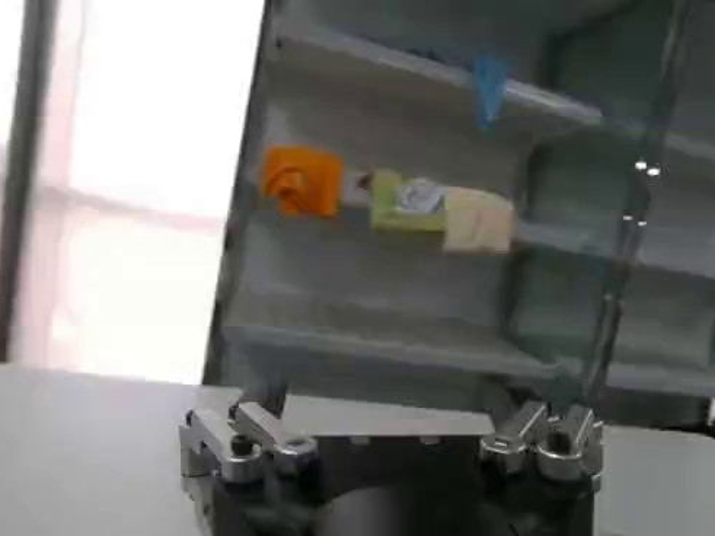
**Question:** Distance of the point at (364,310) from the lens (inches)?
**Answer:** About 59.9 in

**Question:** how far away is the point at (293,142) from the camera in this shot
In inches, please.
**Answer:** About 58.8 in

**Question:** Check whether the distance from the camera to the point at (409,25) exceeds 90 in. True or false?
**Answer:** False

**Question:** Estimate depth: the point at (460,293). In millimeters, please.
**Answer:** About 1645 mm

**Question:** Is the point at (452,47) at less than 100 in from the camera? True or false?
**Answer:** True

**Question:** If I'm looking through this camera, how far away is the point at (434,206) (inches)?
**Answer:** About 46.7 in

